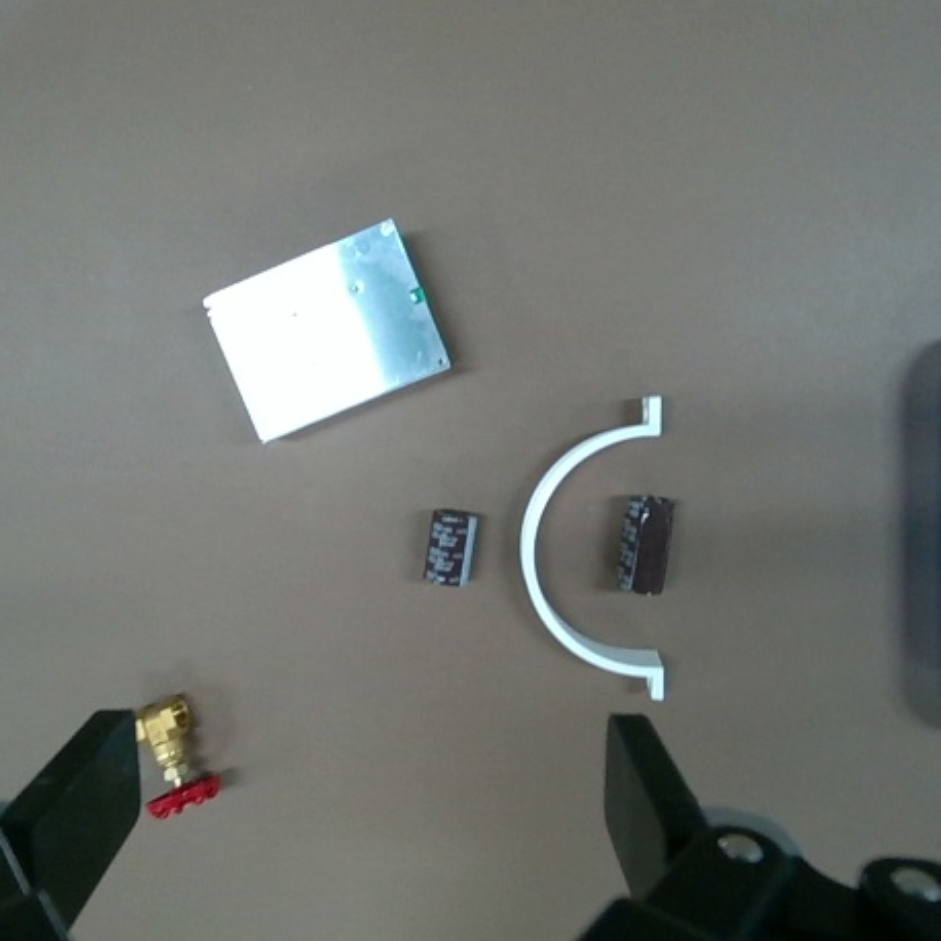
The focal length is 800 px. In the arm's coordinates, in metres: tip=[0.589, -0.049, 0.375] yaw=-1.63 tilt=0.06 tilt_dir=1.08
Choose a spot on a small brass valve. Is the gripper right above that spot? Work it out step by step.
Small brass valve: pixel (175, 757)
Spot straight below the gripper: (436, 517)
Error right in the image ≈ -0.185 m
Error up in the image ≈ -0.166 m
Image right, in the arm's axes = (cos(yaw), sin(yaw)) = (cos(-1.63), sin(-1.63)) = (-0.059, -0.998)
Image up, in the arm's axes = (-sin(yaw), cos(yaw)) = (0.998, -0.059)
Move = error right × image right + error up × image up = -0.185 × (-0.059, -0.998) + (-0.166) × (0.998, -0.059) = (-0.155, 0.194) m
New position = tip + move = (0.589, -0.049) + (-0.155, 0.194) = (0.434, 0.145) m
Length of the move = √((-0.155)² + 0.194²) = 0.248 m
Lined up (within 0.02 m)? 0.248 ≥ 0.02, so no
